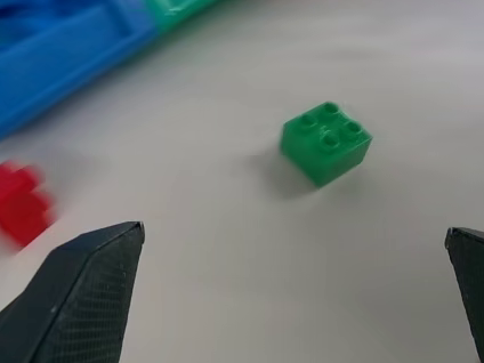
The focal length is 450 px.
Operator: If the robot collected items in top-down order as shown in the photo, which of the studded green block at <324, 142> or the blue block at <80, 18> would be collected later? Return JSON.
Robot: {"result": "the studded green block"}
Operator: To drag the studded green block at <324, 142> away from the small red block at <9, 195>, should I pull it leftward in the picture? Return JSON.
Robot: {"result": "no"}
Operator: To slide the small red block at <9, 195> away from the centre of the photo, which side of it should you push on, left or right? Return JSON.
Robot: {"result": "right"}
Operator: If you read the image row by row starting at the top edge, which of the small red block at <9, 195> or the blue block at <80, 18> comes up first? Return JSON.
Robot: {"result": "the blue block"}
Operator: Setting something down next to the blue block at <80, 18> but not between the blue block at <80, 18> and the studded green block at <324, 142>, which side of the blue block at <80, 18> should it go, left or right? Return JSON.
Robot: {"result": "left"}
